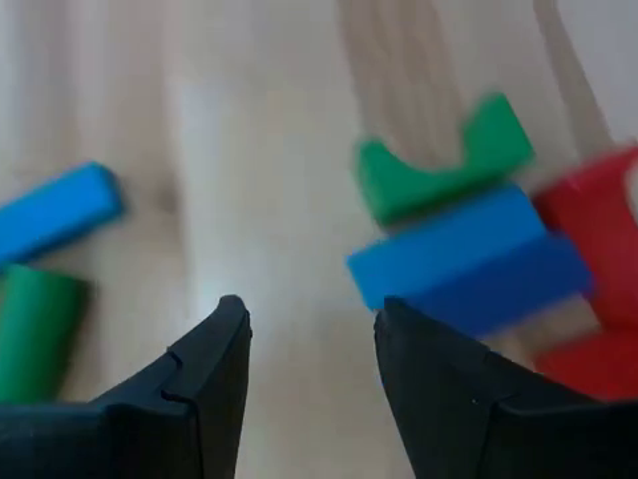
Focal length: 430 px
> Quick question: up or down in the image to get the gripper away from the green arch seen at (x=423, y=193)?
Down
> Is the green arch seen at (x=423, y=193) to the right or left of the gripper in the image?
Right
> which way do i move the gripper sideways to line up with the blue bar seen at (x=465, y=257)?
Right
